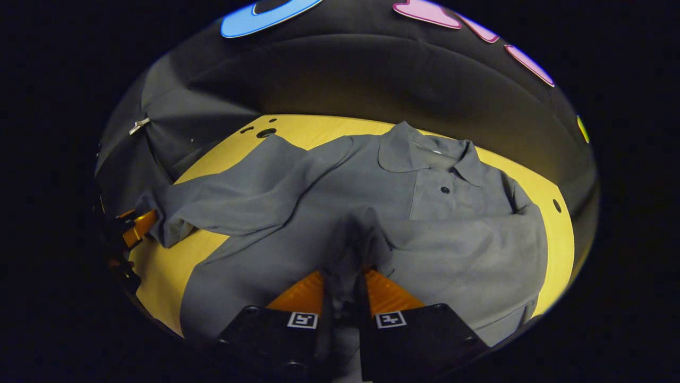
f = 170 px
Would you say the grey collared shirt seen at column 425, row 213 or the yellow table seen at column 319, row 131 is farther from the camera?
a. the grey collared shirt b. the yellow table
b.
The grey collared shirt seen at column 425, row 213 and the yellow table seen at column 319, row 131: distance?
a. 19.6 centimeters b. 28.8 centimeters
b.
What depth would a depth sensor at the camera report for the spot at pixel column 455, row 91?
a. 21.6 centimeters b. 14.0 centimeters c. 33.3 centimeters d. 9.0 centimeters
a.
